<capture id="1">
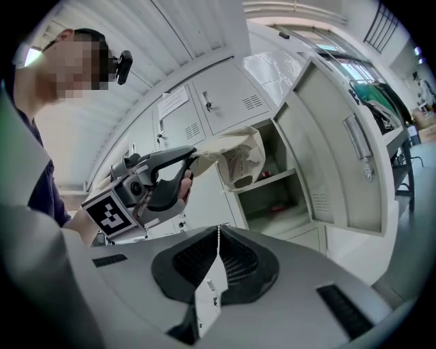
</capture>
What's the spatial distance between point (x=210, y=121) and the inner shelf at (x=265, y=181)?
The estimated distance from the inner shelf at (x=265, y=181) to point (x=210, y=121) is 33.8 centimeters.

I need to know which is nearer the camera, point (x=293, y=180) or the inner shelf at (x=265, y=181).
From the camera's viewpoint, the closer of point (x=293, y=180) and the inner shelf at (x=265, y=181) is the inner shelf at (x=265, y=181).

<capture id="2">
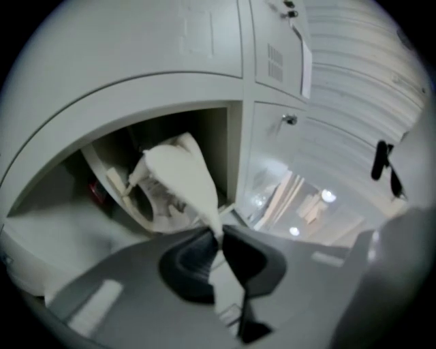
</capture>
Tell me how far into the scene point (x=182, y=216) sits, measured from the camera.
Point (x=182, y=216) lies at roughly 20.1 centimeters from the camera.

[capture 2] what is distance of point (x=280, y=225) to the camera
The camera is separated from point (x=280, y=225) by 487.0 centimeters.

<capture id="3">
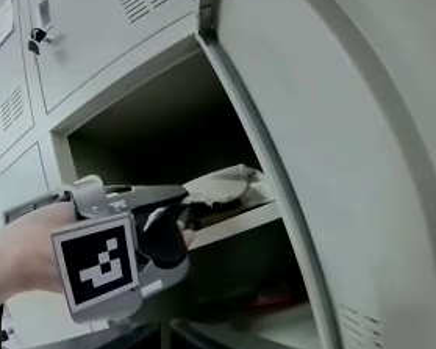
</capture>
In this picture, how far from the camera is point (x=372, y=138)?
The camera is separated from point (x=372, y=138) by 10.8 centimeters.

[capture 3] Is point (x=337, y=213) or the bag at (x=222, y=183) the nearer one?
In the comparison between point (x=337, y=213) and the bag at (x=222, y=183), the closer to the camera is point (x=337, y=213).

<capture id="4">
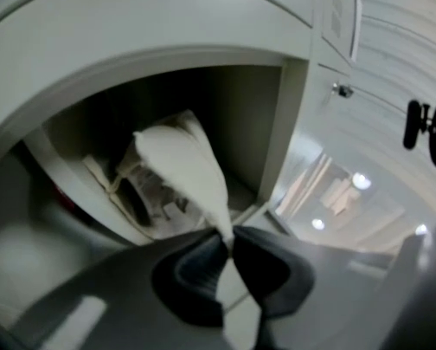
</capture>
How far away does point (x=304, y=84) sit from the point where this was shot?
Looking through the camera, point (x=304, y=84) is about 9.5 centimeters away.

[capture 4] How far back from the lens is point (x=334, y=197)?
Point (x=334, y=197) sits 358.4 centimeters from the camera.

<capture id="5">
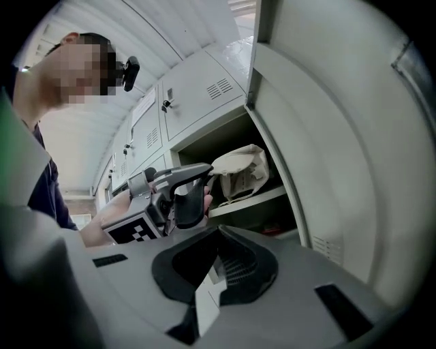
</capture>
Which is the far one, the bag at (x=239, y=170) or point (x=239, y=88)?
Depth comparison of the bag at (x=239, y=170) and point (x=239, y=88): the farther is point (x=239, y=88).

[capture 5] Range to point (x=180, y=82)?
The estimated depth of point (x=180, y=82) from the camera is 32.1 centimeters.

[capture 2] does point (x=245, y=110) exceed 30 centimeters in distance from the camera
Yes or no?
no

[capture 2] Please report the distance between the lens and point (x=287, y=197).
The distance from the camera to point (x=287, y=197) is 404.8 centimeters.

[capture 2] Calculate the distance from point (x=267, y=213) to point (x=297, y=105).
The direct distance between point (x=267, y=213) and point (x=297, y=105) works out to 573.7 centimeters.

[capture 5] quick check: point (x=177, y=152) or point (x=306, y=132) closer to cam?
Between point (x=177, y=152) and point (x=306, y=132), the one that comes first in depth is point (x=306, y=132).

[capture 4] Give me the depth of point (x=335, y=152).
Point (x=335, y=152) sits 105.8 centimeters from the camera.

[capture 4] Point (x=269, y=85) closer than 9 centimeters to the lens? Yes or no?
no

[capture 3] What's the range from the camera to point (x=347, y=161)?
Relative to the camera, point (x=347, y=161) sits at a depth of 13.4 centimeters.

